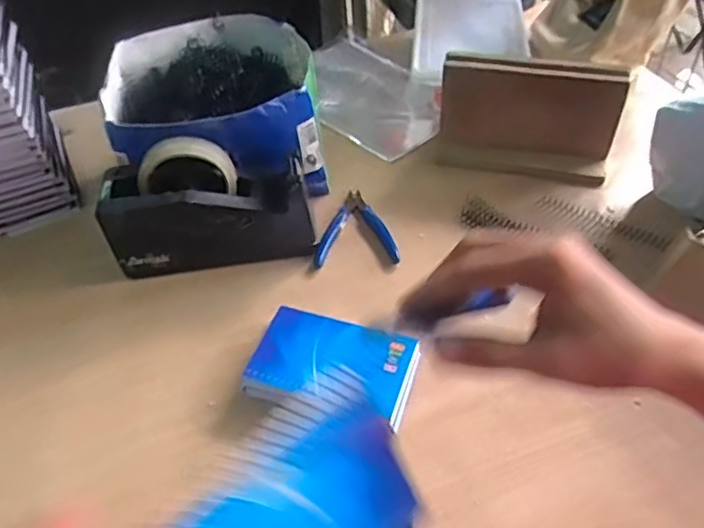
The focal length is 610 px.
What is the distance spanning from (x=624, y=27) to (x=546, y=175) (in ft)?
0.758

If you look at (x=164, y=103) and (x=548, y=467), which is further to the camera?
(x=164, y=103)

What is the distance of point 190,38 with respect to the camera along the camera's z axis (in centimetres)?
76.5

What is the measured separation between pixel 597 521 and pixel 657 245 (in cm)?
34.1

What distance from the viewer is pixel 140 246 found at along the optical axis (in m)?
0.638

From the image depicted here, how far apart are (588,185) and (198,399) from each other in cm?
51.6

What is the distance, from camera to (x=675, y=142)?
665 millimetres

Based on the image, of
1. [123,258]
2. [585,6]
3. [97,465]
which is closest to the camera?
[97,465]

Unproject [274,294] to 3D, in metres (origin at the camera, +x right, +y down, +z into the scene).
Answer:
(-0.080, 0.032, 0.634)

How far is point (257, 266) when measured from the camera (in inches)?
25.93

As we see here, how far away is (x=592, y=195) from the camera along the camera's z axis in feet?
2.413

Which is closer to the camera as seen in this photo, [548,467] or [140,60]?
[548,467]

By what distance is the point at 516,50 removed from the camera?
2.805ft

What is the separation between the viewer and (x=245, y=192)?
668mm

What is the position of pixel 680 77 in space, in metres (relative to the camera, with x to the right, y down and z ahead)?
(0.493, -0.280, 0.919)

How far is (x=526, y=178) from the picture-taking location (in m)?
0.774

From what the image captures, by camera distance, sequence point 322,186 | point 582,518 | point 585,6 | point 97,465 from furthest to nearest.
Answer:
1. point 585,6
2. point 322,186
3. point 97,465
4. point 582,518

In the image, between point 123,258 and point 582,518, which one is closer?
point 582,518

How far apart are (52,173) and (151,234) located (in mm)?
183

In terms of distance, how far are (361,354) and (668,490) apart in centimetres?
26.6

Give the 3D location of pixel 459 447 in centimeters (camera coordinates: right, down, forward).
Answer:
(8.9, 15.2, 50.6)

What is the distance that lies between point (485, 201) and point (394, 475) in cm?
35.7

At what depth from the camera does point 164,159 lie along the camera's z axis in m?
0.613
